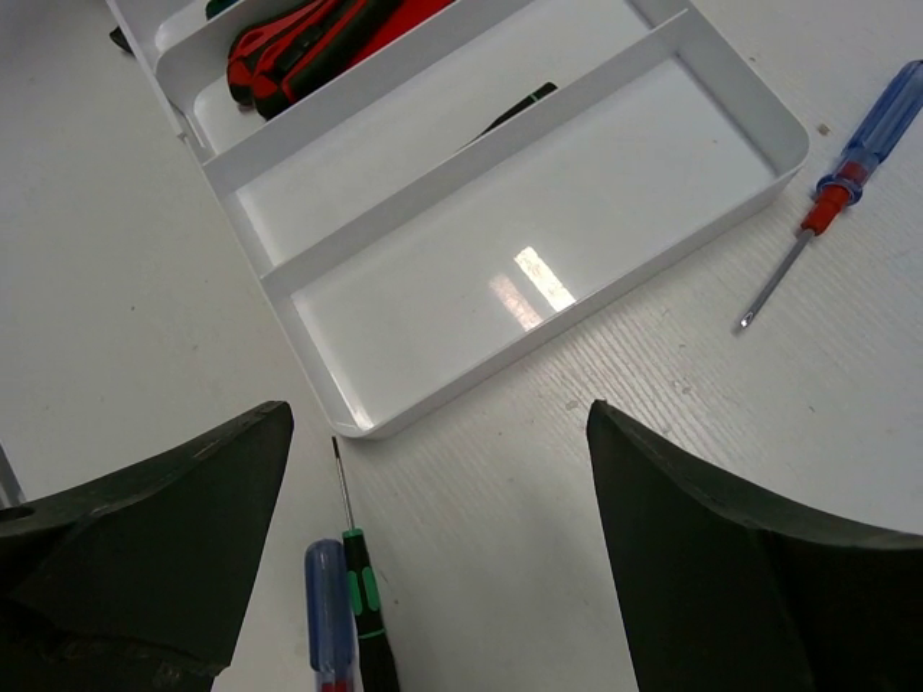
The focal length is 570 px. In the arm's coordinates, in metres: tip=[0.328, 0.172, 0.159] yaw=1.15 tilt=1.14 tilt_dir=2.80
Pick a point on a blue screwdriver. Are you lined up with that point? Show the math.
Blue screwdriver: pixel (829, 202)
Going straight down, the gripper lands at: (494, 456)
Offset right in the picture ≈ 0.167 m
Offset up in the picture ≈ 0.120 m
Picture right, in the arm's axes = (cos(yaw), sin(yaw)) = (cos(1.15), sin(1.15)) = (0.408, 0.913)
Picture up, in the arm's axes = (-sin(yaw), cos(yaw)) = (-0.913, 0.408)
Move = offset right * picture right + offset up * picture up = 0.167 * (0.408, 0.913) + 0.120 * (-0.913, 0.408) = (-0.041, 0.201) m
Goal = tip + move = (0.328, 0.172) + (-0.041, 0.201) = (0.287, 0.373) m
Length of the move = sqrt((-0.041)^2 + 0.201^2) = 0.205 m
Lined up (within 0.02 m)? 0.205 >= 0.02, so no
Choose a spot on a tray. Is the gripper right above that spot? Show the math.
Tray: pixel (434, 289)
Going straight down, the gripper lands at: (494, 456)
Offset right in the picture ≈ -0.032 m
Offset up in the picture ≈ 0.091 m
Picture right, in the arm's axes = (cos(yaw), sin(yaw)) = (cos(1.15), sin(1.15)) = (0.408, 0.913)
Picture up, in the arm's axes = (-sin(yaw), cos(yaw)) = (-0.913, 0.408)
Move = offset right * picture right + offset up * picture up = -0.032 * (0.408, 0.913) + 0.091 * (-0.913, 0.408) = (-0.096, 0.008) m
Goal = tip + move = (0.328, 0.172) + (-0.096, 0.008) = (0.232, 0.180) m
Length of the move = sqrt((-0.096)^2 + 0.008^2) = 0.096 m
Lined up (within 0.02 m)? 0.096 >= 0.02, so no
